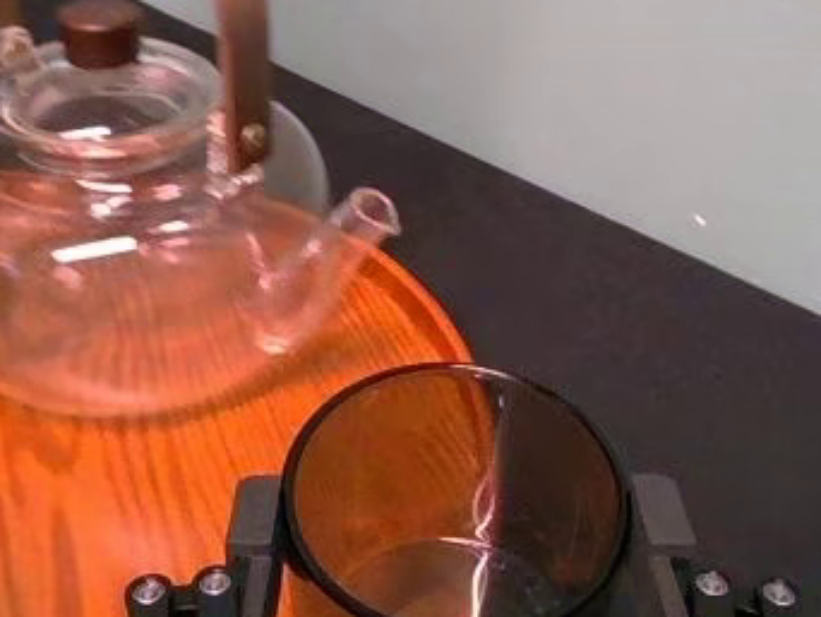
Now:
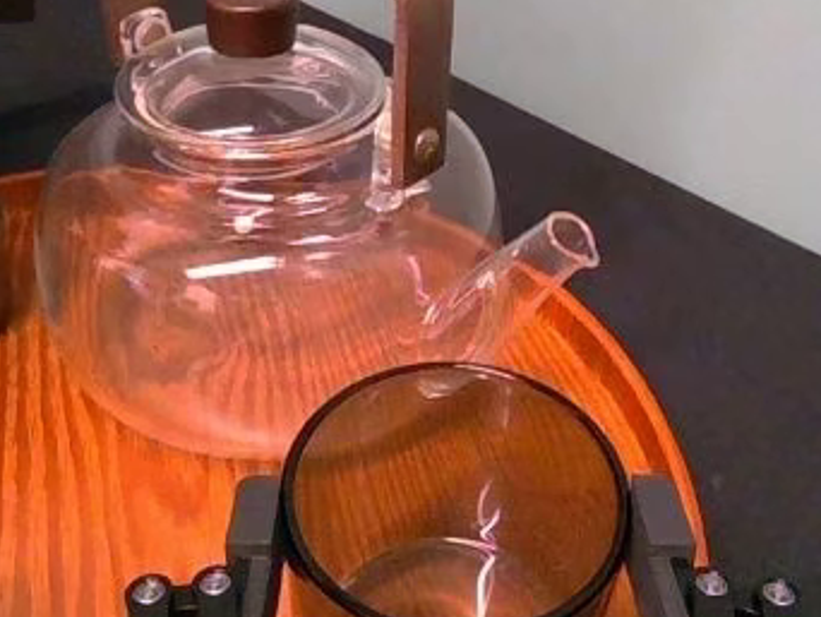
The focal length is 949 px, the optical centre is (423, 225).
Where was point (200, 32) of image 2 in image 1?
[57, 47]
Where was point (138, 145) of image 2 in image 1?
[5, 149]
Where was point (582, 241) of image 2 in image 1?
[383, 212]
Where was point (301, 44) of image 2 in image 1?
[146, 55]
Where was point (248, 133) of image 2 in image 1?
[104, 134]
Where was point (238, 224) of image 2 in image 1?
[99, 213]
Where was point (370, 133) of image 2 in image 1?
[208, 129]
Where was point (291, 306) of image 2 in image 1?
[146, 280]
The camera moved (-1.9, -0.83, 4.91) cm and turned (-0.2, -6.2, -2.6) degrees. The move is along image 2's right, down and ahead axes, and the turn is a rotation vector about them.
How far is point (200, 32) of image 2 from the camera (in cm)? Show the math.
Match in image 1: (57, 47)
Lens distortion: small
Corrected for the turn = (57, 47) rotated by (0.2, 6.2, 2.6) degrees = (179, 36)
Parallax in x = 179 − 200 = -21 px
Pixels from centre = 179 − 423 = -244 px
Depth = (focal length × move right − pixels from centre × move ahead) / parallax = (949 × (-1.9) − (-244) × 4.91) / (-21) = (-1803.1 − (-1198.04)) / (-21) = -605.06 / (-21) = 28.8 cm
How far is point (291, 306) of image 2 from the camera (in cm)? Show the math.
Match in image 1: (146, 280)
Lens distortion: small
Corrected for the turn = (146, 280) rotated by (0.2, 6.2, 2.6) degrees = (252, 265)
Parallax in y = 265 − 306 = -41 px
Pixels from centre = 265 − 225 = 40 px
Depth = (focal length × move down − pixels from centre × move ahead) / parallax = (949 × (-0.83) − 40 × 4.91) / (-41) = (-787.67 − 196.4) / (-41) = -984.07 / (-41) = 24.0 cm
